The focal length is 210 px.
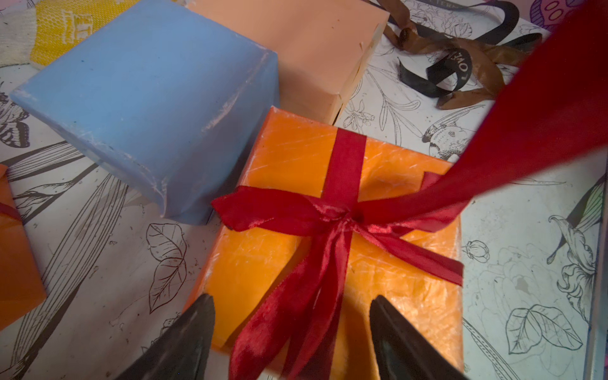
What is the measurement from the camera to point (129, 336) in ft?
0.514

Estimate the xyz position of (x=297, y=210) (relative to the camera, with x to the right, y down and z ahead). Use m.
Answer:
(0.002, 0.011, 0.108)

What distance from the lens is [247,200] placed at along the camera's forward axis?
115 millimetres

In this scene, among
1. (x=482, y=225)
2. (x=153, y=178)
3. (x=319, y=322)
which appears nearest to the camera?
(x=319, y=322)

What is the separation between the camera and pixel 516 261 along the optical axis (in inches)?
7.77

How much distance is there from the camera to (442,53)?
0.300m

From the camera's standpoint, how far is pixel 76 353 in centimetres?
15.1

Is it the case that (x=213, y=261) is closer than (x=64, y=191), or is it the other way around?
(x=213, y=261)

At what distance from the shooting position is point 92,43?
0.155 meters

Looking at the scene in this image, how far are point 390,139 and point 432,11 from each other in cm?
25.7

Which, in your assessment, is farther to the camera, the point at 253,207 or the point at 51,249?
the point at 51,249

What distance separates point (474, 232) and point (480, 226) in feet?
0.034

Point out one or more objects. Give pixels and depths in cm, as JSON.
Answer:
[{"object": "red bow", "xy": [342, 217], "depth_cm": 10.5}, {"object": "brown ribbon", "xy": [428, 44], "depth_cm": 28.2}]

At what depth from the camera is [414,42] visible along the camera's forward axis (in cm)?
27.6

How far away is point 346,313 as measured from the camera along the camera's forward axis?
10.2 cm

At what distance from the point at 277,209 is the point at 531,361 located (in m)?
0.236

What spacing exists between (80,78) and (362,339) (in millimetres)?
224

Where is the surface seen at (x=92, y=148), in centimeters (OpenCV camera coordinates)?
(-12.1, -2.2, 12.9)
